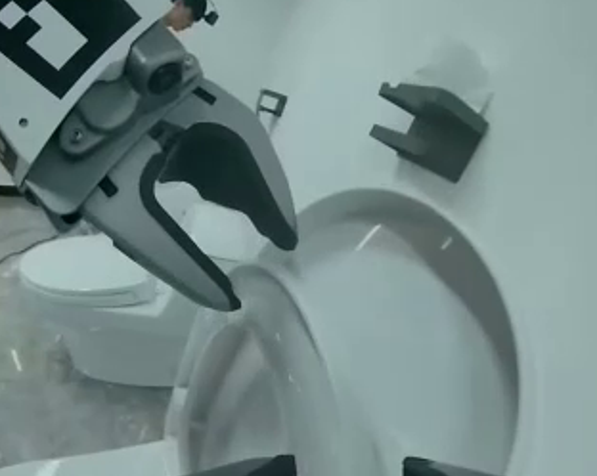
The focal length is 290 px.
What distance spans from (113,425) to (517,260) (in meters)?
1.204

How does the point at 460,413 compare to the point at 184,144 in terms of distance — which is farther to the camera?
the point at 184,144

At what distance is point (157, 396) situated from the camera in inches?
37.36

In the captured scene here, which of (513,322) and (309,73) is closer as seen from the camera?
(513,322)

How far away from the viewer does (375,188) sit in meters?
0.224

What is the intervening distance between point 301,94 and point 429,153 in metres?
0.948

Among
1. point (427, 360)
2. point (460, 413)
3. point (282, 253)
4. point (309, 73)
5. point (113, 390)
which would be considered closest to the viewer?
point (460, 413)

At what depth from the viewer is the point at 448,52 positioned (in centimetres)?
37.6

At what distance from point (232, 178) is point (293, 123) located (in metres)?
1.118

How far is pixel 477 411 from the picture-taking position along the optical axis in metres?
0.130

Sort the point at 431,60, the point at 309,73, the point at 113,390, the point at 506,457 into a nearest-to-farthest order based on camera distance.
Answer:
the point at 506,457 < the point at 431,60 < the point at 113,390 < the point at 309,73

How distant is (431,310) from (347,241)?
0.113 metres

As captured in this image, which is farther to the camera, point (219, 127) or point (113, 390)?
point (113, 390)

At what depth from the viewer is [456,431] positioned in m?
0.135

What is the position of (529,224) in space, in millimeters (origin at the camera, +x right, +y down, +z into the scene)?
(272, -31, 284)

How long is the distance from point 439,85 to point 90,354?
126.2 cm

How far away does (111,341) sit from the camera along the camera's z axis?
909 mm

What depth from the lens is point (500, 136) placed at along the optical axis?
0.347m

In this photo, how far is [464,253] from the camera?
0.156 meters

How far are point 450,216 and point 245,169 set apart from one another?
12.8 centimetres

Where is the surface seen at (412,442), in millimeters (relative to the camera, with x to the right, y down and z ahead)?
(78, 142, 157)

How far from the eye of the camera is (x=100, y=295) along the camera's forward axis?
0.789 metres

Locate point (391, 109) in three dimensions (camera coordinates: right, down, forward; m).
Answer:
(0.189, -0.285, 0.604)
